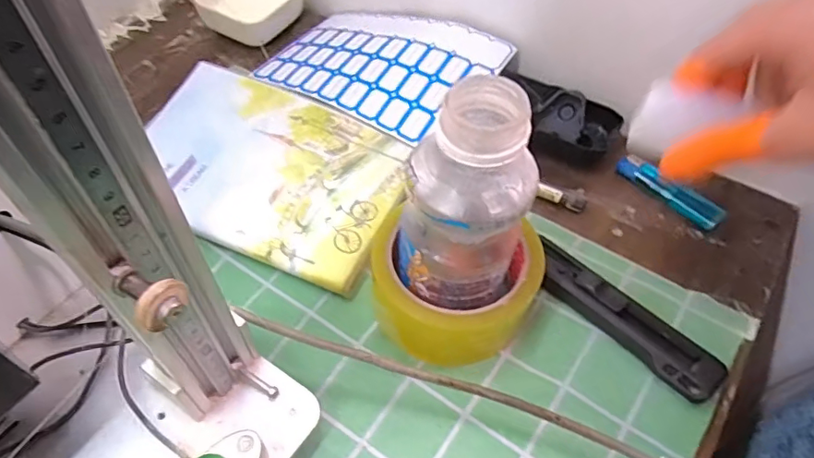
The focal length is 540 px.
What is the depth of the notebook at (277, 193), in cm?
39.8
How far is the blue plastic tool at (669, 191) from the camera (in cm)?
38.4
